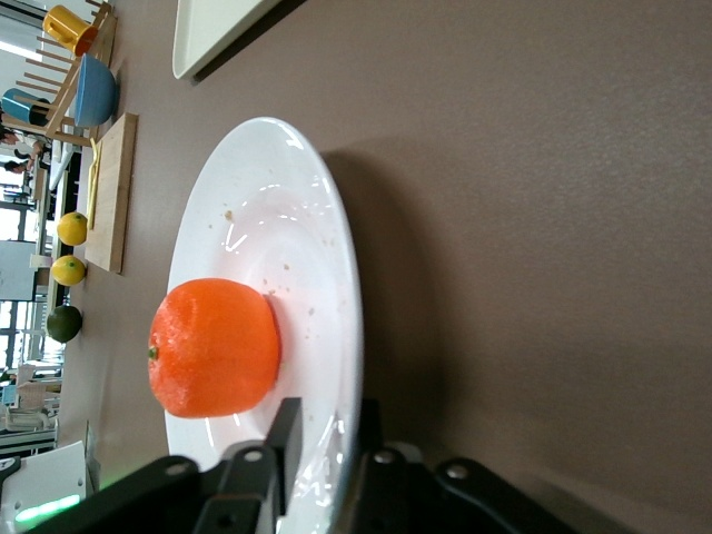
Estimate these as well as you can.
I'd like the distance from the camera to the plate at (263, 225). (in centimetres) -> Approx. 24.7 centimetres.
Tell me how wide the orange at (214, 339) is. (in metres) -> Approx. 0.063 metres.
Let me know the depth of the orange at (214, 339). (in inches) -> Approx. 7.9 inches.
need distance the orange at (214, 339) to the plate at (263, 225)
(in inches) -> Approx. 3.0 inches.
